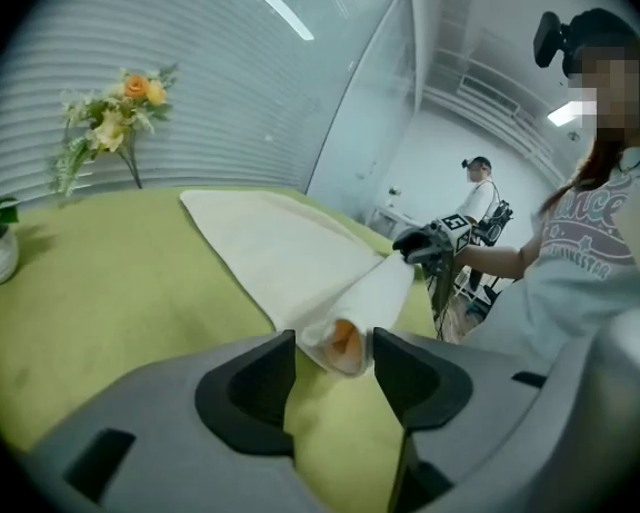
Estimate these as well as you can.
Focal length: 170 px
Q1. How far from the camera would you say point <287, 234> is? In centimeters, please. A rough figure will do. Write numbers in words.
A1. Thirty-two centimetres

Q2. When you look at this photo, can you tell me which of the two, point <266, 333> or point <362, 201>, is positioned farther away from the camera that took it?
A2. Point <362, 201>

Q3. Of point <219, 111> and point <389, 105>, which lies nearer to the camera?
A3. Point <219, 111>

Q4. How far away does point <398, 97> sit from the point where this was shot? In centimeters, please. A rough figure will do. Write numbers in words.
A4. One hundred ten centimetres

